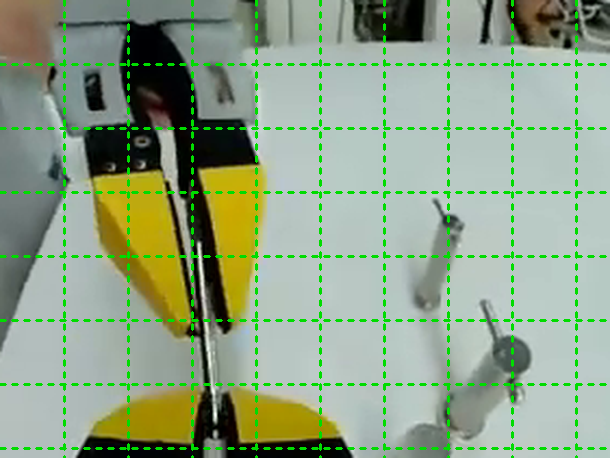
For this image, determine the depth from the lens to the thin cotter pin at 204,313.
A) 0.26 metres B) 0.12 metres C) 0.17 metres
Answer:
B
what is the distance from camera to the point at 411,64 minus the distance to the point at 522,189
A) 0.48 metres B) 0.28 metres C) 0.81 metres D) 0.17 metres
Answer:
D
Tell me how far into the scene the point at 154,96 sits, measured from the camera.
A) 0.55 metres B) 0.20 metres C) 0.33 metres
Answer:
B
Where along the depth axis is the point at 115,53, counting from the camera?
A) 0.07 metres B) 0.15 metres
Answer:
B
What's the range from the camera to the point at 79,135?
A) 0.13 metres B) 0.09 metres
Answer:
A
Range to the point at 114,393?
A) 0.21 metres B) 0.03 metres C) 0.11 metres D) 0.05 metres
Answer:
A
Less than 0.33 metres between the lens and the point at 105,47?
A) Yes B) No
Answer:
A
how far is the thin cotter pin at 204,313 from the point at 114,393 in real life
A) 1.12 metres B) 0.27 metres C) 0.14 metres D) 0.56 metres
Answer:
C
